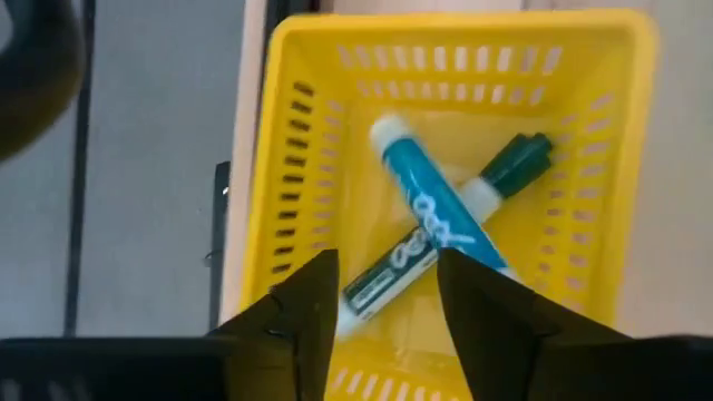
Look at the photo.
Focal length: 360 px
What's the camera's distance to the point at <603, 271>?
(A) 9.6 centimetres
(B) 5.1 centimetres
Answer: A
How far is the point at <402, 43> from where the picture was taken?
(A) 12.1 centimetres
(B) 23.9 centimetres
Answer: A
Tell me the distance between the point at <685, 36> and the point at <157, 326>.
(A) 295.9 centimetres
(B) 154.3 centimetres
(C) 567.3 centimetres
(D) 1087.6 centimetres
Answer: B
